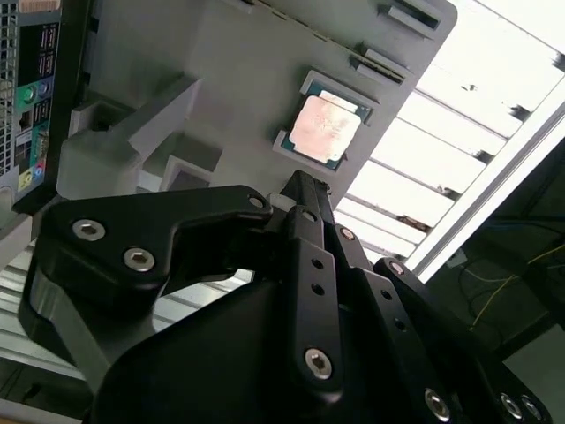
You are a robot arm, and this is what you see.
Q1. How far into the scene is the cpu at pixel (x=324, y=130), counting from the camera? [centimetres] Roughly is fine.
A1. That's 26 centimetres.

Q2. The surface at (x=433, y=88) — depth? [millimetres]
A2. Looks like 258 millimetres.

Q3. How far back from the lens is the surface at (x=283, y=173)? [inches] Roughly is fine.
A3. Roughly 11 inches from the viewpoint.

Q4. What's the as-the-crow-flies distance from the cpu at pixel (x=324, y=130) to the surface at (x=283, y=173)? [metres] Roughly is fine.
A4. About 0.05 metres, straight-line.

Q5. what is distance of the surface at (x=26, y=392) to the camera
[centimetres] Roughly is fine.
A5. 198 centimetres from the camera.

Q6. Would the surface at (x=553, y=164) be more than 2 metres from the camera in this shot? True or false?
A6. False

